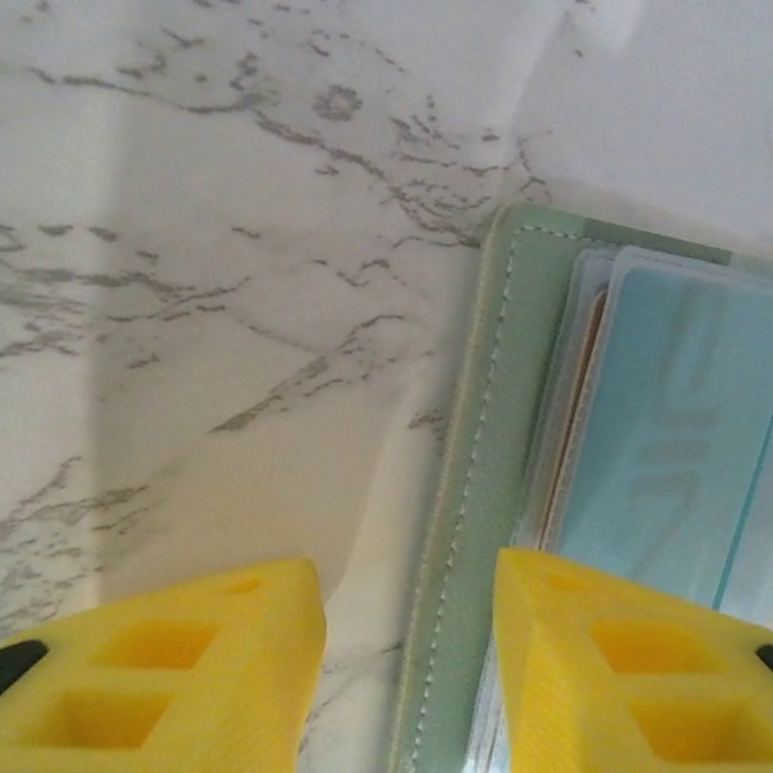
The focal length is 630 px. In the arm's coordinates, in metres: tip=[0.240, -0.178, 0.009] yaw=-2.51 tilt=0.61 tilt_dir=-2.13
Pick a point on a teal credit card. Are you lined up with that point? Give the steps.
Teal credit card: at (686, 435)
Where the gripper would land, going straight down: (390, 570)
Gap right in the picture ≈ 0.053 m
Gap up in the picture ≈ 0.015 m
Picture right, in the arm's axes = (cos(yaw), sin(yaw)) = (cos(-2.51), sin(-2.51)) = (-0.807, -0.590)
Picture up, in the arm's axes = (-sin(yaw), cos(yaw)) = (0.590, -0.807)
Move = gap right × picture right + gap up × picture up = 0.053 × (-0.807, -0.590) + 0.015 × (0.590, -0.807) = (-0.034, -0.043) m
New position = tip + move = (0.240, -0.178) + (-0.034, -0.043) = (0.206, -0.221) m
Distance to move = √((-0.034)² + (-0.043)²) = 0.055 m
Lined up (within 0.02 m)? 0.055 ≥ 0.02, so no
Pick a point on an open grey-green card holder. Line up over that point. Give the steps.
Open grey-green card holder: at (501, 419)
Where the gripper would land, going straight down: (390, 570)
Gap right in the picture ≈ 0.017 m
Gap up in the picture ≈ 0.023 m
Picture right, in the arm's axes = (cos(yaw), sin(yaw)) = (cos(-2.51), sin(-2.51)) = (-0.807, -0.590)
Picture up, in the arm's axes = (-sin(yaw), cos(yaw)) = (0.590, -0.807)
Move = gap right × picture right + gap up × picture up = 0.017 × (-0.807, -0.590) + 0.023 × (0.590, -0.807) = (0.000, -0.029) m
New position = tip + move = (0.240, -0.178) + (0.000, -0.029) = (0.240, -0.207) m
Distance to move = √(0.000² + (-0.029)²) = 0.029 m
Lined up before the move (within 0.02 m)? 0.029 ≥ 0.02, so no
